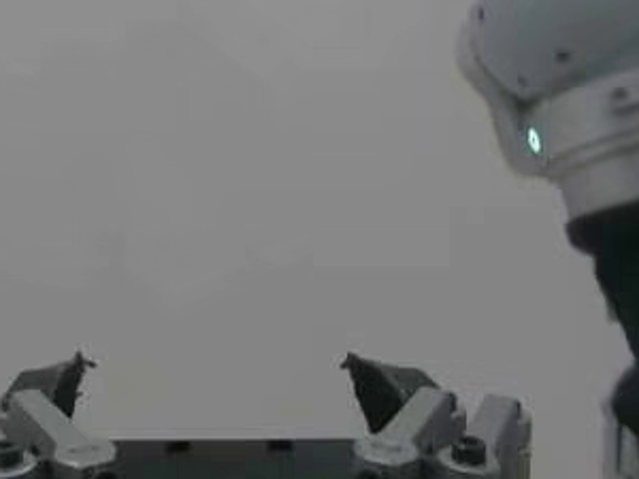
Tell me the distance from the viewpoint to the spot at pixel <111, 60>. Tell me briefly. Roughly 67.6 cm.
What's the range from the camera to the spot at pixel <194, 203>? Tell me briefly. About 69.3 cm from the camera.
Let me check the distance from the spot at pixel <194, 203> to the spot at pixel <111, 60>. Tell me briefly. Around 16.7 cm, point to point.
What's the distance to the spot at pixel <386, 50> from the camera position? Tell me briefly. I'd say 75.8 cm.
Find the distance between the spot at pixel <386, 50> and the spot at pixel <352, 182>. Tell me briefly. They're about 14.6 cm apart.
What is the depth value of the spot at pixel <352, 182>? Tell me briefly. Approximately 74.1 cm.
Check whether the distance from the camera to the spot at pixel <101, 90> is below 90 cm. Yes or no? yes
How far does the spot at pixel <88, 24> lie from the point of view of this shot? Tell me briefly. 66.8 cm or so.
